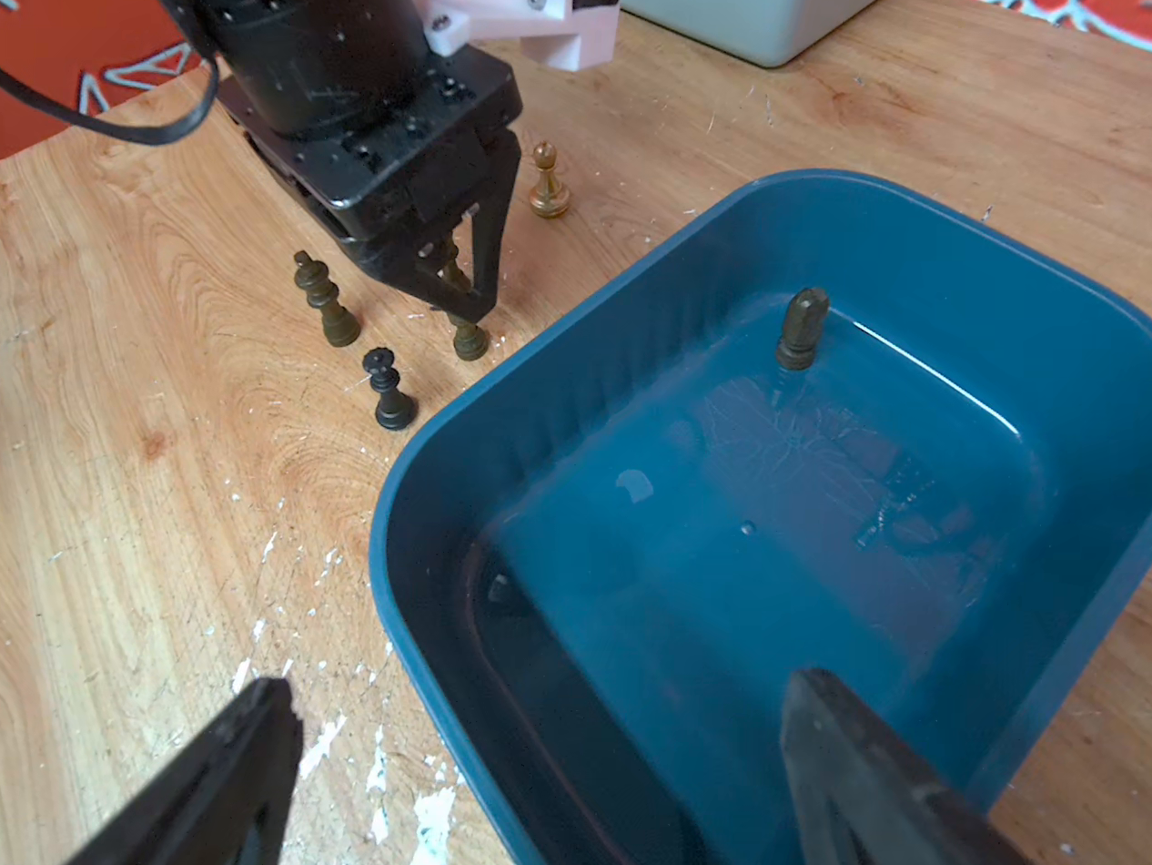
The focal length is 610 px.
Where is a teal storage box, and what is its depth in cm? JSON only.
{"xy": [772, 544], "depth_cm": 23.7}
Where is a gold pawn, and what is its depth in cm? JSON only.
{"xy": [548, 180], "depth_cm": 36.5}
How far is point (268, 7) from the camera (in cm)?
15.6
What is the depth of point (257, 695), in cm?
8.7
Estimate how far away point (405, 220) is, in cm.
19.0
